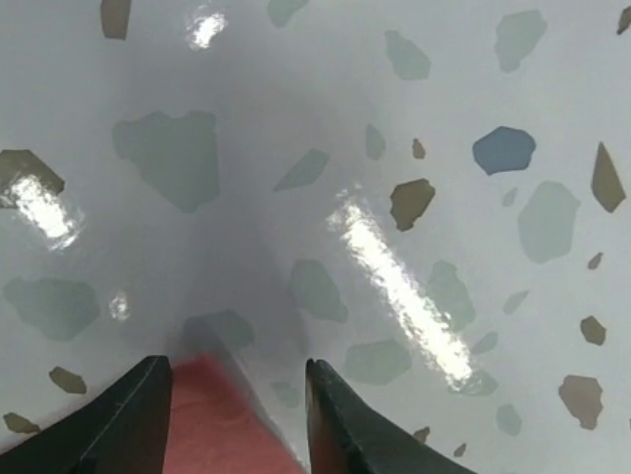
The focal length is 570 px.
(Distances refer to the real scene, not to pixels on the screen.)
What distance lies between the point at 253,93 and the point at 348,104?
23mm

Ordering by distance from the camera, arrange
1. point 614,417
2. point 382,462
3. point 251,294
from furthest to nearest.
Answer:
point 614,417
point 251,294
point 382,462

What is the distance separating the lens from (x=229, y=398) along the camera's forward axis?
0.518ft

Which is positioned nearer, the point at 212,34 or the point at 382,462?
the point at 382,462

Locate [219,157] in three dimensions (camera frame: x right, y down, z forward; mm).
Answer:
(-24, -19, 141)

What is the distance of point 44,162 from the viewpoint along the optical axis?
136 mm

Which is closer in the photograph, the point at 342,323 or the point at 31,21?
the point at 31,21

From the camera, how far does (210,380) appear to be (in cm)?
15.6

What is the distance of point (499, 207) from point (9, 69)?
0.125 metres

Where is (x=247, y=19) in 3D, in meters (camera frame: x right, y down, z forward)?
(-0.016, -0.050, 0.134)

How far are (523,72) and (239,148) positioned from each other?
0.234 feet

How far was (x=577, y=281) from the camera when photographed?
0.162 meters

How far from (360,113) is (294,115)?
0.053 ft

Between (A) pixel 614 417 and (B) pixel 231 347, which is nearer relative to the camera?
(B) pixel 231 347

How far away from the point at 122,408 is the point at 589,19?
5.40 inches

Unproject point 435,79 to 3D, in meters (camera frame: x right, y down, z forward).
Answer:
(0.029, -0.038, 0.143)

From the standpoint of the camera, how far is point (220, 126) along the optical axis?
0.139 meters

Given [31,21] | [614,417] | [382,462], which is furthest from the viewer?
[614,417]

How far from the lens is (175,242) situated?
0.476 feet

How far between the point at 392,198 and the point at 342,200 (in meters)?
0.013

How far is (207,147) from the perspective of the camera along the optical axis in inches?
5.52

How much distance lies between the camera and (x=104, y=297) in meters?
0.146

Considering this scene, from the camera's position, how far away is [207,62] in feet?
0.444
